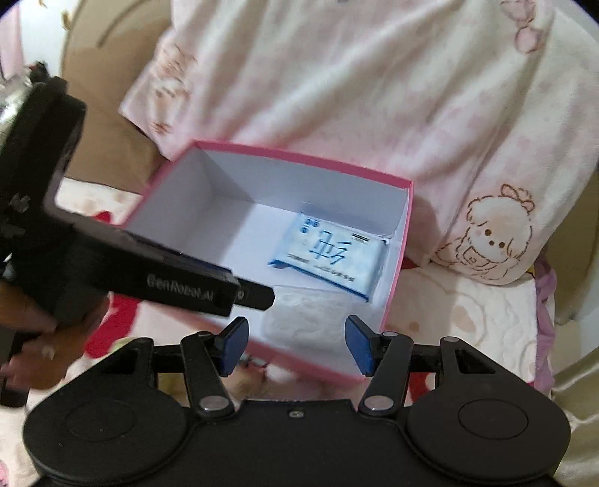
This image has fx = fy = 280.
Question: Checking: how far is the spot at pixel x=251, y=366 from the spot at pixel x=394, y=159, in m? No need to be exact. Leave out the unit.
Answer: 0.28

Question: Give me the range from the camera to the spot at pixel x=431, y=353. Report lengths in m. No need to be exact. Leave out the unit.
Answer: 0.09

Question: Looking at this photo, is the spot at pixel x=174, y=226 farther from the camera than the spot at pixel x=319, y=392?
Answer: Yes.

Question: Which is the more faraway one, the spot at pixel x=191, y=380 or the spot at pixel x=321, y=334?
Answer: spot at pixel x=321, y=334

